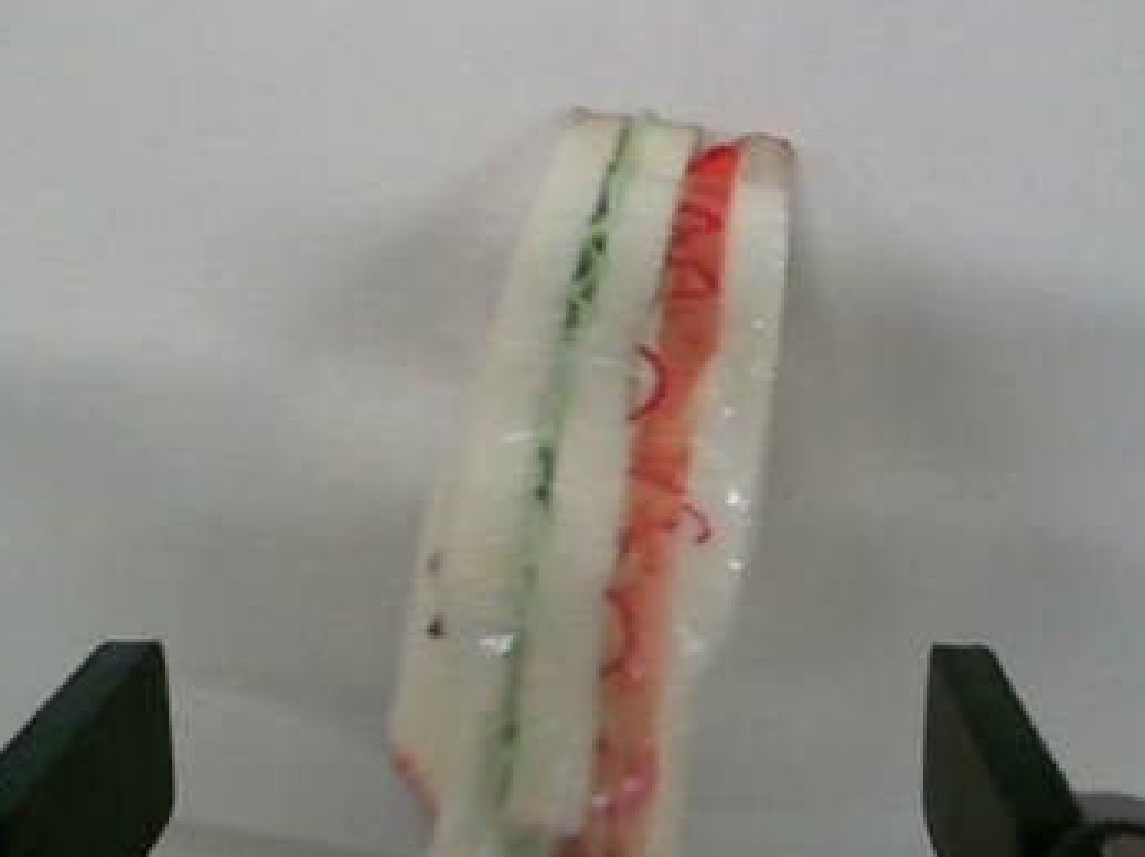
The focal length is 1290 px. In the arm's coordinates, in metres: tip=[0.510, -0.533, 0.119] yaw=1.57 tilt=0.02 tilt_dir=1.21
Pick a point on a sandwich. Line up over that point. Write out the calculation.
Sandwich: at (597, 501)
Where the gripper would land: (572, 536)
Error right in the image ≈ 0.004 m
Error up in the image ≈ 0.005 m
Image right, in the arm's axes = (cos(yaw), sin(yaw)) = (cos(1.57), sin(1.57)) = (0.001, 1.000)
Image up, in the arm's axes = (-sin(yaw), cos(yaw)) = (-1.000, 0.001)
Move = error right × image right + error up × image up = 0.004 × (0.001, 1.000) + 0.005 × (-1.000, 0.001) = (-0.005, 0.004) m
New position = tip + move = (0.510, -0.533) + (-0.005, 0.004) = (0.505, -0.529) m
Distance to move = √((-0.005)² + 0.004²) = 0.006 m
Lined up before the move (within 0.02 m)? 0.006 < 0.02, so yes
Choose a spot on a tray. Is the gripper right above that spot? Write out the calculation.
Tray: at (84, 104)
Where the gripper would land: (572, 536)
Error right in the image ≈ -0.102 m
Error up in the image ≈ 0.065 m
Image right, in the arm's axes = (cos(yaw), sin(yaw)) = (cos(1.57), sin(1.57)) = (0.001, 1.000)
Image up, in the arm's axes = (-sin(yaw), cos(yaw)) = (-1.000, 0.001)
Move = error right × image right + error up × image up = -0.102 × (0.001, 1.000) + 0.065 × (-1.000, 0.001) = (-0.065, -0.102) m
New position = tip + move = (0.510, -0.533) + (-0.065, -0.102) = (0.445, -0.635) m
Distance to move = √((-0.065)² + (-0.102)²) = 0.121 m
Lined up (within 0.02 m)? 0.121 ≥ 0.02, so no
